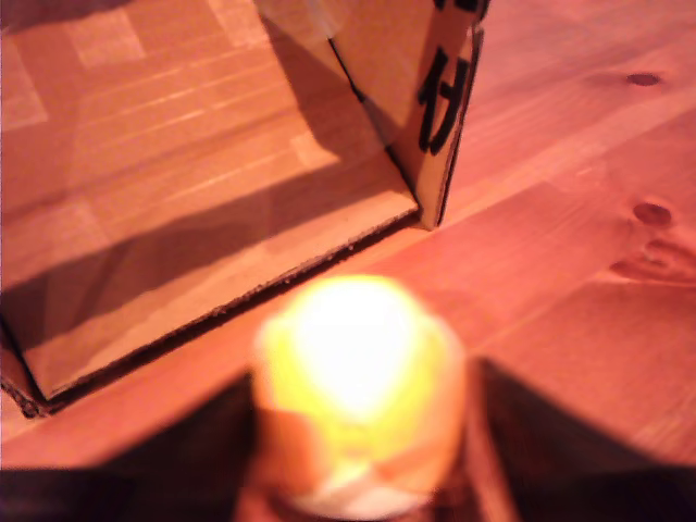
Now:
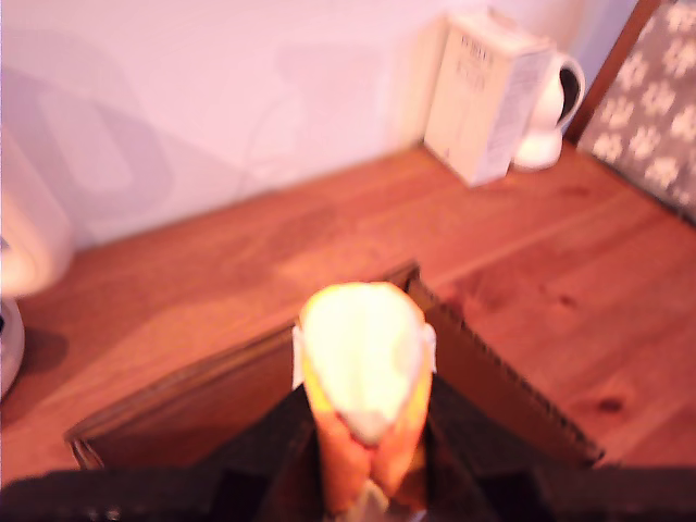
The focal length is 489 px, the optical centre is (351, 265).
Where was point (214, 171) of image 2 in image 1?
out of view
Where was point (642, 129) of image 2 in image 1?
out of view
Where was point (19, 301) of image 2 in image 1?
out of view
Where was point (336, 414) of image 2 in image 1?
moved
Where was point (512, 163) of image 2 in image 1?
out of view
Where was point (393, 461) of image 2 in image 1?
moved
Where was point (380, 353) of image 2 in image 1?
moved
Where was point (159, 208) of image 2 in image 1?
out of view
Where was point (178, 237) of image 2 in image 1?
out of view
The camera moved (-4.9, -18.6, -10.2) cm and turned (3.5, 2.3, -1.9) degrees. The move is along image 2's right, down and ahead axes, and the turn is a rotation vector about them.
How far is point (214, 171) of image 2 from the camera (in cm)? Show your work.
Same point in image 1: out of view, so can't triangulate
Depth by eye ~ 45.9 cm
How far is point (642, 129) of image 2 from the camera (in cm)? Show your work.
Same point in image 1: out of view, so can't triangulate
Depth by eye ~ 55.7 cm
